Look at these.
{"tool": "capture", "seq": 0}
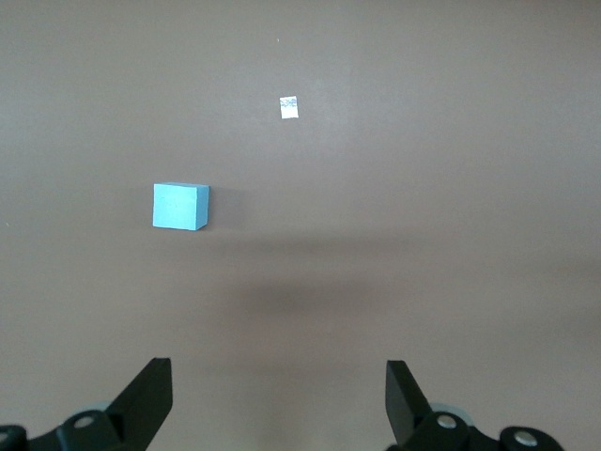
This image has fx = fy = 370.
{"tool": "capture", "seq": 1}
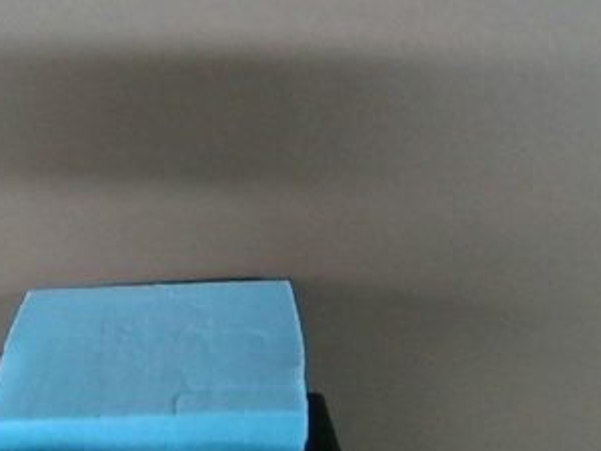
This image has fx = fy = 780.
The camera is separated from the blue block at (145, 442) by 13.6 centimeters.
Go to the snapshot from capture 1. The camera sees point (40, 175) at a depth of 15.6 centimeters.
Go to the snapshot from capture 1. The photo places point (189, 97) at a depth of 15.4 centimeters.
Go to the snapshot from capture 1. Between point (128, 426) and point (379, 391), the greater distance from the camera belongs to point (379, 391).
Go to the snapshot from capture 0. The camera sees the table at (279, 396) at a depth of 60.7 centimeters.
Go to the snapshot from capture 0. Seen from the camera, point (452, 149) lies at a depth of 53.1 centimeters.
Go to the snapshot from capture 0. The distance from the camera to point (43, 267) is 58.0 centimeters.
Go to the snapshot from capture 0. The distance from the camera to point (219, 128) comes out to 53.4 centimeters.
